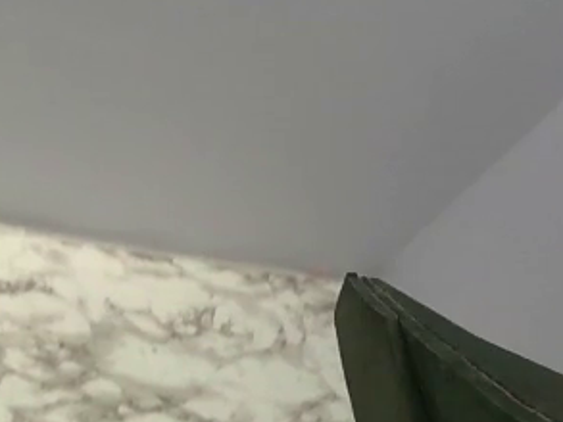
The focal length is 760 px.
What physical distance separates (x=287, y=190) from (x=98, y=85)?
0.311m

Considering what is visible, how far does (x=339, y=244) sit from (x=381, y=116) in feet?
0.781

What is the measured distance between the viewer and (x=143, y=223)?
0.866 metres

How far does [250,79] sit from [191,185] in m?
0.151

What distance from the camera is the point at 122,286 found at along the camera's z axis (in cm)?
81.9

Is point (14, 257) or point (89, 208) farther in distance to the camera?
point (89, 208)

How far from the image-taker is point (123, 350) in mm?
753

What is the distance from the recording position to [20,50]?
0.628 m

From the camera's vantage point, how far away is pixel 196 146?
80.8cm

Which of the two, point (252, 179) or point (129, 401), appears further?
point (252, 179)

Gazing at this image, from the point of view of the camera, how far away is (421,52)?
0.839 metres

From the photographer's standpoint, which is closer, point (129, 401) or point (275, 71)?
point (129, 401)

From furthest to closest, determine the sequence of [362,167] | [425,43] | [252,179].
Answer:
[362,167] → [252,179] → [425,43]

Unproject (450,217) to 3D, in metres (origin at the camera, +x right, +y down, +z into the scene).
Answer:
(0.230, 0.009, 1.096)

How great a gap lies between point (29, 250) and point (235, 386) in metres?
0.266

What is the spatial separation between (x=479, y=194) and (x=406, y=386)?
979mm

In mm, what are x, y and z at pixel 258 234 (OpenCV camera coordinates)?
(-31, 31, 973)

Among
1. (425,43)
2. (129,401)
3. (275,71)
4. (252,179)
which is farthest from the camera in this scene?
(252,179)

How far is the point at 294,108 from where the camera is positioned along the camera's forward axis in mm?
825

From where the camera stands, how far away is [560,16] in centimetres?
88.4

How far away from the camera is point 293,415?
848mm

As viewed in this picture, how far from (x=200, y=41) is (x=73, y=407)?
14.11 inches

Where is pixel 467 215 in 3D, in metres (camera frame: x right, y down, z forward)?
(0.248, 0.006, 1.076)
